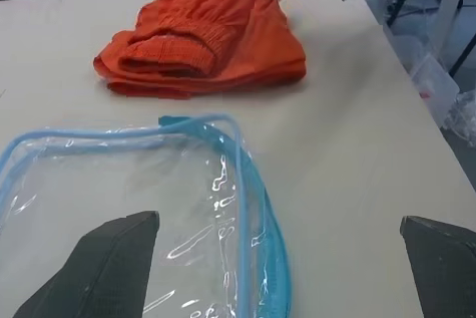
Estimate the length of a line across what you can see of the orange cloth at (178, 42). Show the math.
Physical size ≈ 19.6 cm
Edges: (97, 56), (287, 24)
Size in the image = sqrt((287 - 97)^2 + (56 - 24)^2) = 193 px
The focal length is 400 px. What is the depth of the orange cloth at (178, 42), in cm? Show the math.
Depth = focal length * physical size / size in the image = 400 * 19.6 / 193 = 40.6 cm
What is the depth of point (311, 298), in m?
0.215
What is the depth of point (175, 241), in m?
0.252
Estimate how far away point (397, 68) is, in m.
0.376
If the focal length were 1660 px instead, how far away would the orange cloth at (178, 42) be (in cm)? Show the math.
Depth = focal length * physical size / size in the image = 1660 * 19.6 / 193 = 168.6 cm
